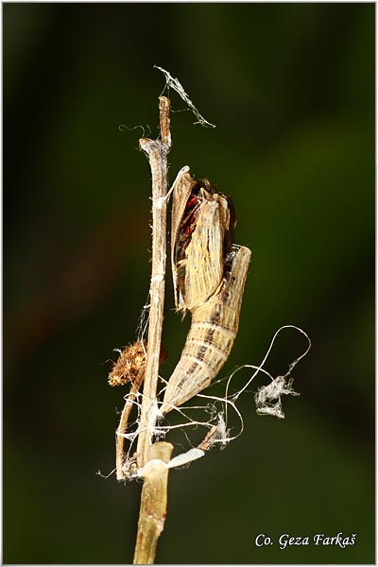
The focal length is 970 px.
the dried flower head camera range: 8.0 centimeters
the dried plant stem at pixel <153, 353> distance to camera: 7.8 centimeters
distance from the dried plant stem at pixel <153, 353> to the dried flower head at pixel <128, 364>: 0.3 centimeters
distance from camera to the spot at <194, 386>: 7.7 centimeters
